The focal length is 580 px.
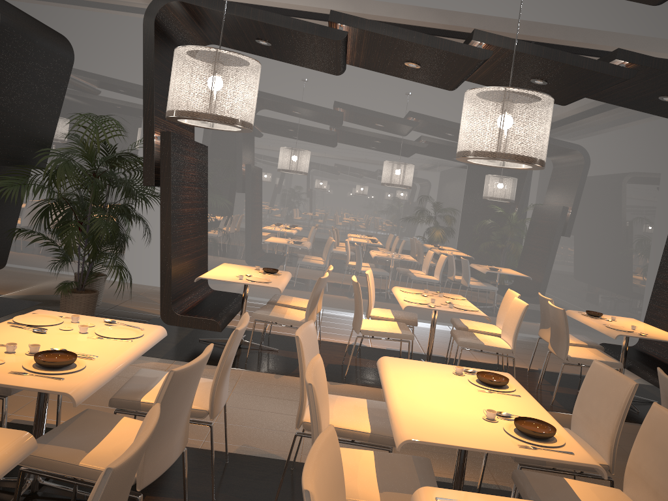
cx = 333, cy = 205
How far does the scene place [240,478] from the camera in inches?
124

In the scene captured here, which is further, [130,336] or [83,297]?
[83,297]

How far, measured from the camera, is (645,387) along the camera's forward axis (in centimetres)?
625

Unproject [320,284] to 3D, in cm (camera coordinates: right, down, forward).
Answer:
(-12, 71, 518)

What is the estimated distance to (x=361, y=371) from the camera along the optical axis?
5.44m

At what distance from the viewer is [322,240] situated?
7992 mm

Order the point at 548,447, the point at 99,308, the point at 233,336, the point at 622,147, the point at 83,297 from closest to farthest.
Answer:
1. the point at 548,447
2. the point at 233,336
3. the point at 83,297
4. the point at 99,308
5. the point at 622,147

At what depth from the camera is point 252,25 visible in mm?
5177

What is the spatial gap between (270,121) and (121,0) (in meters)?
2.68

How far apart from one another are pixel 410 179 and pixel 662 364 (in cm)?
371

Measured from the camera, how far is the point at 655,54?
7.25m

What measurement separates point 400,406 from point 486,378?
79 centimetres

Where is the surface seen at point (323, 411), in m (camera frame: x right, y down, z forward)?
(-0.04, 0.89, 2.48)

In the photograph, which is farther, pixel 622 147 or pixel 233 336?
pixel 622 147

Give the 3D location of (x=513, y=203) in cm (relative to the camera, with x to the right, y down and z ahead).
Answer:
(247, -3, 797)

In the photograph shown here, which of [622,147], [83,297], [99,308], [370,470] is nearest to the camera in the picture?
[370,470]

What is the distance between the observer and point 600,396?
3.09 meters

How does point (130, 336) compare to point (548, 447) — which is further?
point (130, 336)

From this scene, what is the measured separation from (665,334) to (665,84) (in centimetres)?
234

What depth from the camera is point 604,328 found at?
539 cm

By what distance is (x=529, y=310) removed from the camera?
7976 millimetres

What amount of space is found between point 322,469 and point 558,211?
280 inches

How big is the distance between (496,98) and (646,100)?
2.92m
